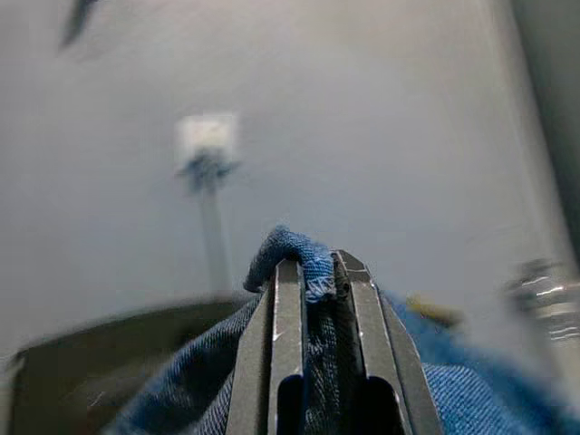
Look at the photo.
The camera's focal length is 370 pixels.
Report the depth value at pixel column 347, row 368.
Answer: About 7.9 cm.
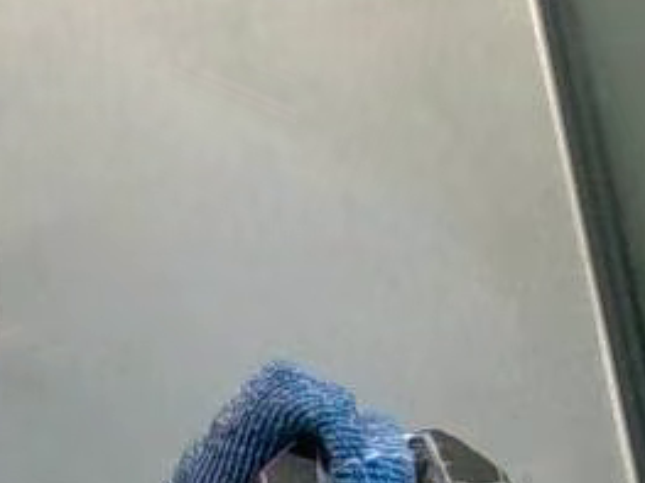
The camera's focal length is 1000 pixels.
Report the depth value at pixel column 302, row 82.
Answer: About 90.0 cm.
